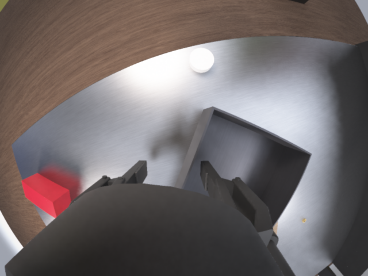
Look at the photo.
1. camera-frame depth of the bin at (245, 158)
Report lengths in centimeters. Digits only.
19.7
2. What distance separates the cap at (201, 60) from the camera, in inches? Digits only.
6.6
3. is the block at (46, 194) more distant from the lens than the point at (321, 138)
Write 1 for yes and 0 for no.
0
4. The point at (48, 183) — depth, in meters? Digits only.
0.198
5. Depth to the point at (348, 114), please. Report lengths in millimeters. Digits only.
190
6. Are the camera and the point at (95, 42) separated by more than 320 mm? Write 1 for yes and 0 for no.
1
